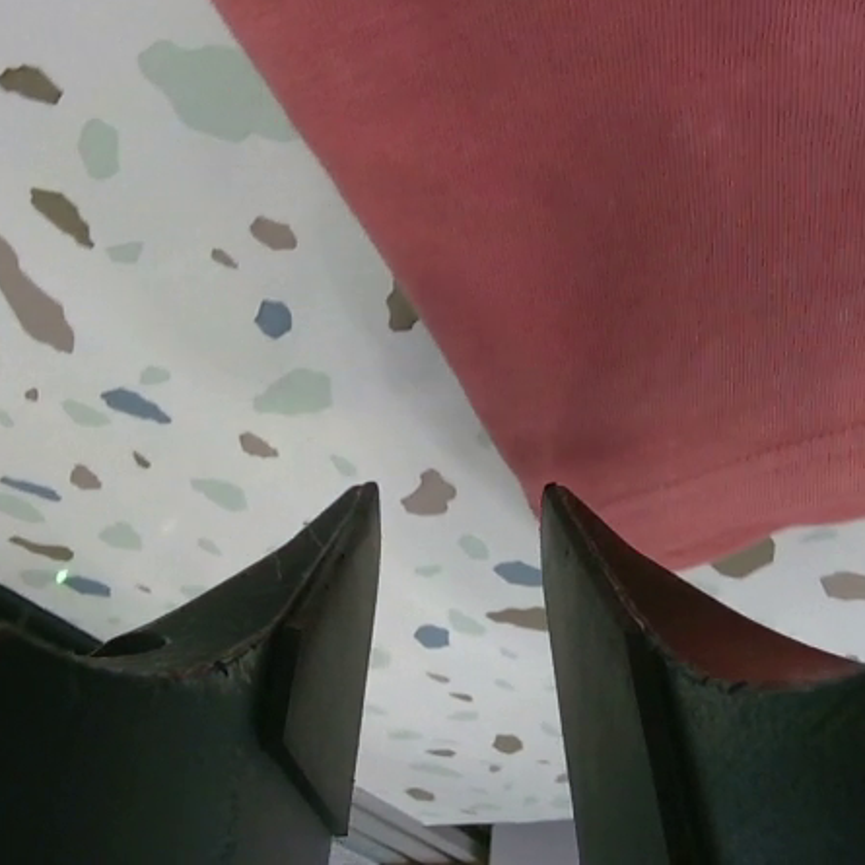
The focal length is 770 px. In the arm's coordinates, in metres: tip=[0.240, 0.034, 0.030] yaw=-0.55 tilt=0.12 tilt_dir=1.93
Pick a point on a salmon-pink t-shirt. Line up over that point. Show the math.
Salmon-pink t-shirt: pixel (714, 199)
Spot straight below the gripper: (468, 416)
Error right in the picture ≈ 0.040 m
Error up in the picture ≈ 0.056 m
Picture right, in the arm's axes = (cos(yaw), sin(yaw)) = (cos(-0.55), sin(-0.55)) = (0.853, -0.523)
Picture up, in the arm's axes = (-sin(yaw), cos(yaw)) = (0.523, 0.853)
Move = error right * picture right + error up * picture up = 0.040 * (0.853, -0.523) + 0.056 * (0.523, 0.853) = (0.063, 0.027) m
Goal = tip + move = (0.240, 0.034) + (0.063, 0.027) = (0.303, 0.061) m
Length of the move = sqrt(0.063^2 + 0.027^2) = 0.069 m
Lined up to begin with (within 0.02 m)? 0.069 >= 0.02, so no
